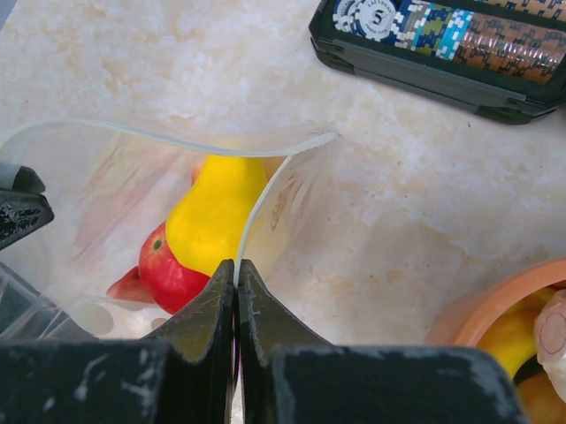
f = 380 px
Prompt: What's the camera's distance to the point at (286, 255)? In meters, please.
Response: Approximately 0.366 m

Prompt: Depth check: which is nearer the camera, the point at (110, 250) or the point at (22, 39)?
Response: The point at (110, 250)

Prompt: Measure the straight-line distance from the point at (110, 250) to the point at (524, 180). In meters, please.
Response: Approximately 0.401 m

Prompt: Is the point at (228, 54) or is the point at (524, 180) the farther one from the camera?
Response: The point at (228, 54)

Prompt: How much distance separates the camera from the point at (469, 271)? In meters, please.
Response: Approximately 0.338 m

